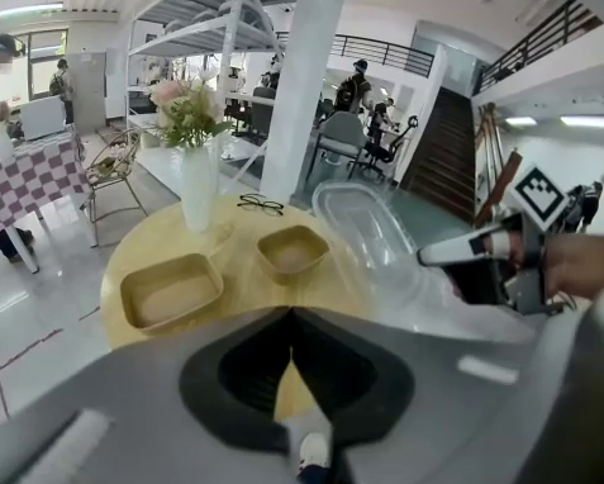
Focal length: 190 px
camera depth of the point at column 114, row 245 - 1024 mm
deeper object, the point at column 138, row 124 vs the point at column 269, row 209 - the point at column 138, row 124
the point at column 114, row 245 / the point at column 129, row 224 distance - 247 mm
